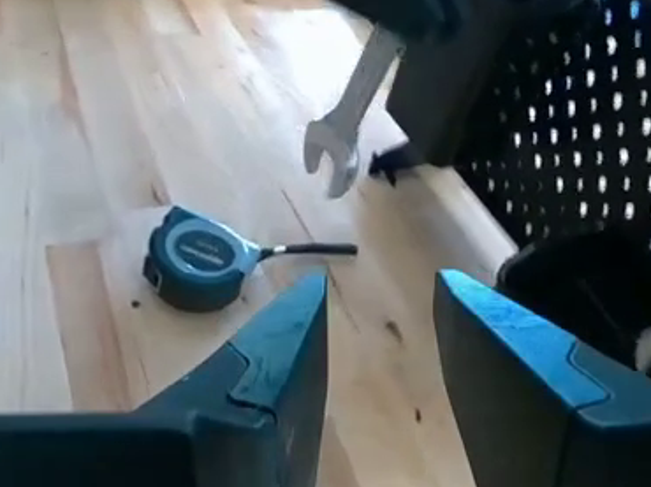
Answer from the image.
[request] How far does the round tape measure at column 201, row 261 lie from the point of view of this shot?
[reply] 34 centimeters
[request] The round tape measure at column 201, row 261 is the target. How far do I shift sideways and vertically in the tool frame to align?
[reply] left 9 centimeters and down 10 centimeters
